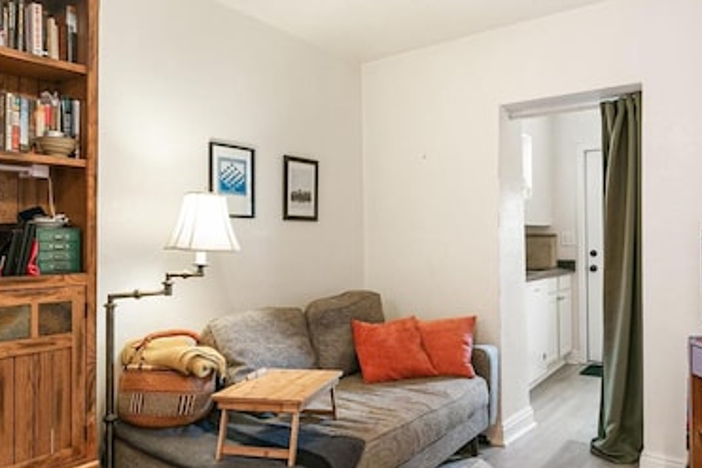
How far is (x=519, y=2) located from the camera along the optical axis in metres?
3.13

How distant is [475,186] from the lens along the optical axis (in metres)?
3.61

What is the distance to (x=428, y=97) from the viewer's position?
3.83 m

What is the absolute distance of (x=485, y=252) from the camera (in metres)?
3.57

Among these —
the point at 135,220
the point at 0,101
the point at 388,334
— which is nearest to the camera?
the point at 0,101

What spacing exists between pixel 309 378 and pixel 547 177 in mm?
4200

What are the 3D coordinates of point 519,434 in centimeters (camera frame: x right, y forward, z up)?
(110, 361, -131)

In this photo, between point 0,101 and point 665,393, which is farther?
point 665,393

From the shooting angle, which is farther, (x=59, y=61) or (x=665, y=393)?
(x=665, y=393)

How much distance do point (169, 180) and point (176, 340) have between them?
0.83 m

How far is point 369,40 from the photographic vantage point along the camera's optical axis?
12.2ft

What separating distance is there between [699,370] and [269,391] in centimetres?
196

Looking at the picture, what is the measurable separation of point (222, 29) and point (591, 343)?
180 inches

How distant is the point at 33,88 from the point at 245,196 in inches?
49.1

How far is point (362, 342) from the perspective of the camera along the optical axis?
334cm

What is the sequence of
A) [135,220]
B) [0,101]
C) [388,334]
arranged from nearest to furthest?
1. [0,101]
2. [135,220]
3. [388,334]

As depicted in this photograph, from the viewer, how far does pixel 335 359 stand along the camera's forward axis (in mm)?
3299

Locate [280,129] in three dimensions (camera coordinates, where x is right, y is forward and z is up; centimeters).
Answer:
(-44, 350, 65)

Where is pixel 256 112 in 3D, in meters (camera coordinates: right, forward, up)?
(-0.57, 3.32, 0.72)

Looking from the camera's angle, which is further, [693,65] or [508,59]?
[508,59]

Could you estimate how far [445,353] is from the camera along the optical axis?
3.25 meters

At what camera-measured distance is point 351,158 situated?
4.06m

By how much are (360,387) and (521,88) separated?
6.68 feet
